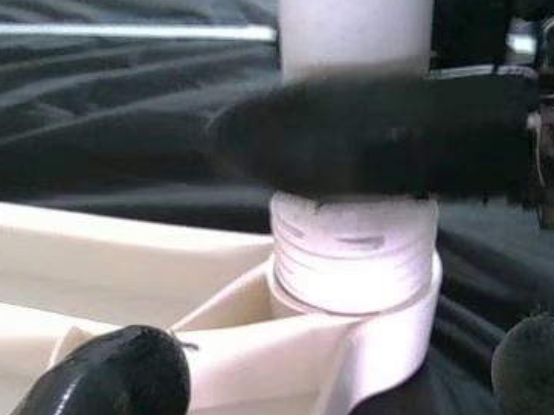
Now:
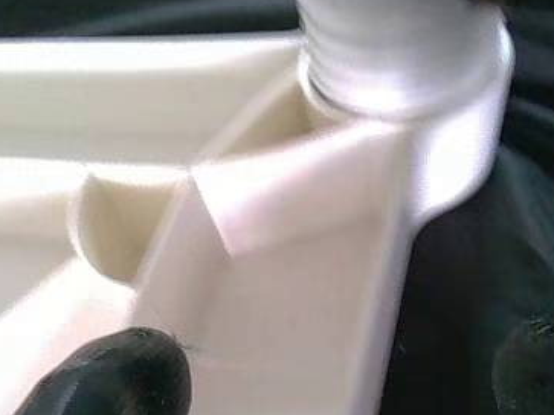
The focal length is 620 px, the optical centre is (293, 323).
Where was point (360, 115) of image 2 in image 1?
[314, 307]
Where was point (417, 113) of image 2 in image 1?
[362, 311]
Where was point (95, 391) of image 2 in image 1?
on the gripper
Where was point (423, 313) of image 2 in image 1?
out of view
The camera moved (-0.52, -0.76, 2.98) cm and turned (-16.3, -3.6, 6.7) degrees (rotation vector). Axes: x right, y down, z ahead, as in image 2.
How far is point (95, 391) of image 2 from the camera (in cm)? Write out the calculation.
Same point in image 1: it moves with the camera, so can't triangulate
Estimated depth ≈ 7.2 cm
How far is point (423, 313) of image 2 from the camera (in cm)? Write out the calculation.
Same point in image 1: out of view, so can't triangulate
Estimated depth ≈ 20.8 cm
